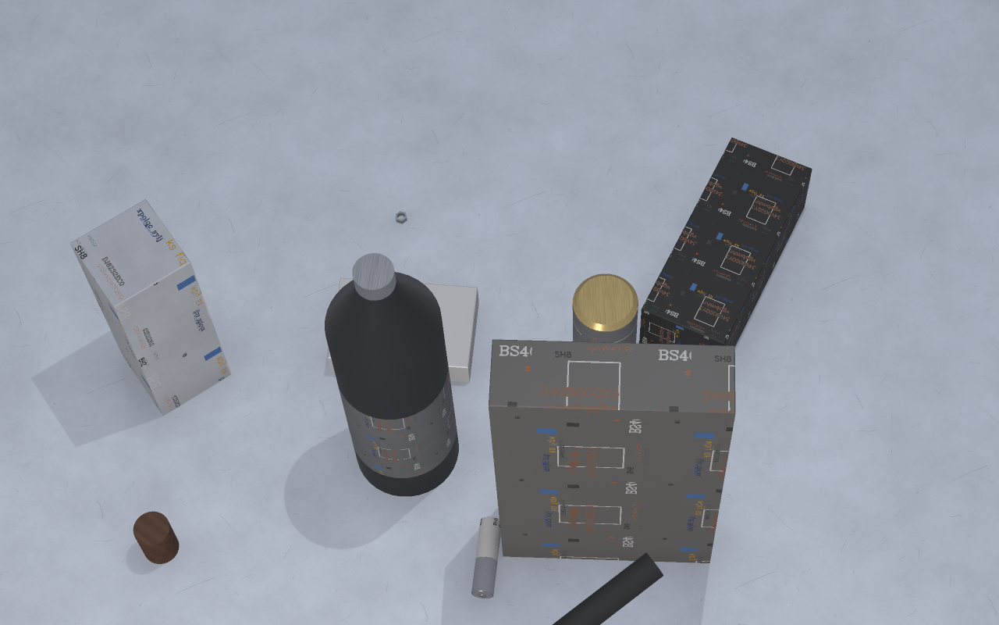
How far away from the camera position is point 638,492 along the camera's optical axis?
1.455m

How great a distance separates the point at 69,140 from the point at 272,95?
19.4 cm

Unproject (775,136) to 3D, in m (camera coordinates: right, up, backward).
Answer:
(0.255, 0.163, -1.774)

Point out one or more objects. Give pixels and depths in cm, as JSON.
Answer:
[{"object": "battery", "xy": [486, 558], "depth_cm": 157.2}]

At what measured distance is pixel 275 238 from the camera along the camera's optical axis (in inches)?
68.60

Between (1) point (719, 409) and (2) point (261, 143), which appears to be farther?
(2) point (261, 143)

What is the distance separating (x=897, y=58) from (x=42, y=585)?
2.993 ft

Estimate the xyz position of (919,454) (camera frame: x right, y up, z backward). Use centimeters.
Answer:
(35.5, -12.0, -162.1)

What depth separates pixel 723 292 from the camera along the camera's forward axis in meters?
1.624

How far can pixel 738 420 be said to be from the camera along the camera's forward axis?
164.1 centimetres

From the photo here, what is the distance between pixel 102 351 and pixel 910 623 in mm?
730

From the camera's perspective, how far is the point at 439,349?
1.443 m

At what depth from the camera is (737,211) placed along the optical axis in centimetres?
166.0

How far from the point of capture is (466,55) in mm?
1830

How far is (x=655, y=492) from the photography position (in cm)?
145.4

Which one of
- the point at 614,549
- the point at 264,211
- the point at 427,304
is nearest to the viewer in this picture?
the point at 427,304

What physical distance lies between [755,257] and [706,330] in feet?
0.271

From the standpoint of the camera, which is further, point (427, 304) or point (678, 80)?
point (678, 80)
